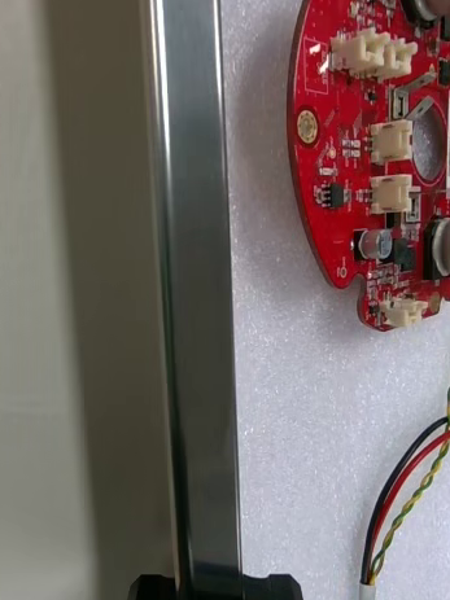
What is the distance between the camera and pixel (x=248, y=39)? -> 5.3in
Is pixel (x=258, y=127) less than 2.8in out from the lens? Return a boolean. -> false
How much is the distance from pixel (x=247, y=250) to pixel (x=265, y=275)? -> 0.4in
